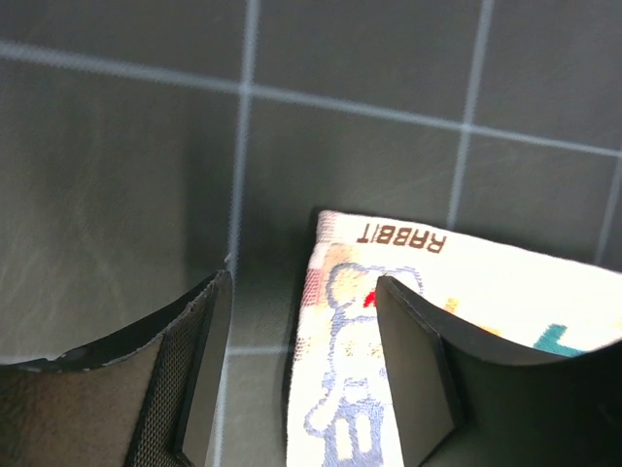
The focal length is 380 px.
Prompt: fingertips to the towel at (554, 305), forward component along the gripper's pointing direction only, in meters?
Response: 0.021

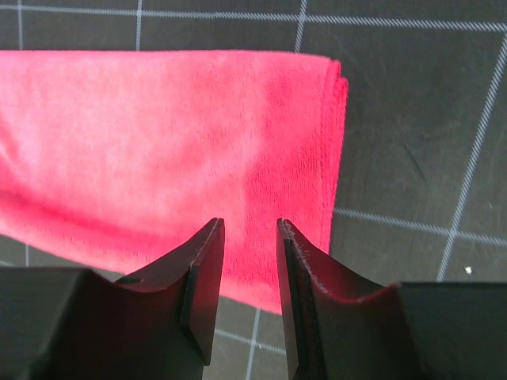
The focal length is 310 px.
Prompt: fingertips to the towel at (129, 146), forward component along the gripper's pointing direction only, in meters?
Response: 0.071

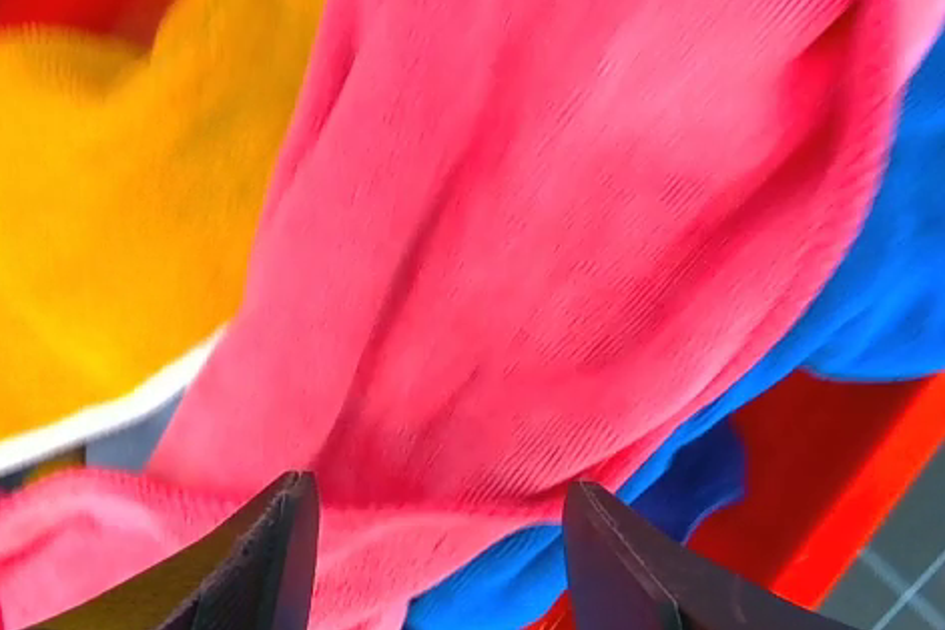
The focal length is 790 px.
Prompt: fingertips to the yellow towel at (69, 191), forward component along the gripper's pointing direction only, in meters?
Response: 0.071

